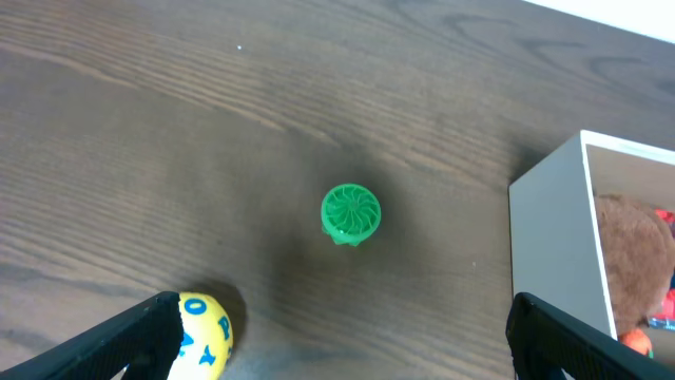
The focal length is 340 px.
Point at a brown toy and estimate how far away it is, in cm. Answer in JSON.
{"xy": [636, 238], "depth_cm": 25.7}
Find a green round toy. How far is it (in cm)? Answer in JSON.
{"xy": [350, 205], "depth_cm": 29.6}
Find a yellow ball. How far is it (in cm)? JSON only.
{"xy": [200, 362], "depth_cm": 20.3}
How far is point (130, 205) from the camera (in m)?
0.30
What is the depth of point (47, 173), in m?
0.30
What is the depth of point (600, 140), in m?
0.27
